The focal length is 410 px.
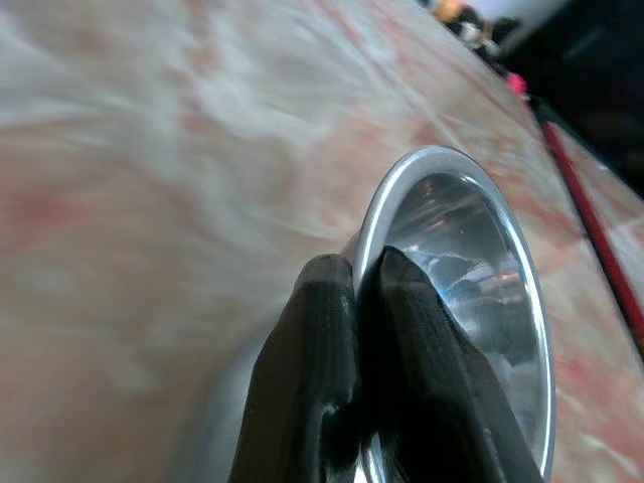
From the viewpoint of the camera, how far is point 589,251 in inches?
22.15

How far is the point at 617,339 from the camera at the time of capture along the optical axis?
0.458m

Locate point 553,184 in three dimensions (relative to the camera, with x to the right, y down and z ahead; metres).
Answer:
(0.351, -0.094, 0.621)

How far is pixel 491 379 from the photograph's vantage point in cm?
6.2

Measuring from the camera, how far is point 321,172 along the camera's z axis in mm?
267

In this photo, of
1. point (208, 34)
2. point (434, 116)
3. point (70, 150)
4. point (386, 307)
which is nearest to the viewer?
point (386, 307)

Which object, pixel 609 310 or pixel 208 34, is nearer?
pixel 208 34

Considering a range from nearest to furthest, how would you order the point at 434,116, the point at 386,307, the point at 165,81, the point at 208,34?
the point at 386,307, the point at 165,81, the point at 208,34, the point at 434,116

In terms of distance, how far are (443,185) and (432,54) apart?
511mm

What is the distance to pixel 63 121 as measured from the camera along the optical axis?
0.174 meters

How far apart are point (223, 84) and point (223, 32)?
5.5cm

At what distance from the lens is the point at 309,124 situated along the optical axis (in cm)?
28.6

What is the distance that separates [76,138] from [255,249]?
0.299ft

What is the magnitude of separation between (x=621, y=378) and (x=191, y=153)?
0.454 metres

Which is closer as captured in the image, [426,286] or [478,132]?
[426,286]

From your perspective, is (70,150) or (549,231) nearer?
(70,150)

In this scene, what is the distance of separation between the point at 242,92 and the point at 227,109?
0.078 ft

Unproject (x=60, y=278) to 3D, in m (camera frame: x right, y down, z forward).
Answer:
(-0.093, 0.011, 0.144)

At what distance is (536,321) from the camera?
16.6 centimetres

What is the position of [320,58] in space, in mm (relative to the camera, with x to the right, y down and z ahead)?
(-4, -161, 349)

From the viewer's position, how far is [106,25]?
216mm

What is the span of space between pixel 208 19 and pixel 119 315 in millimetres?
221

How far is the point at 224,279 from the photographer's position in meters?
0.184
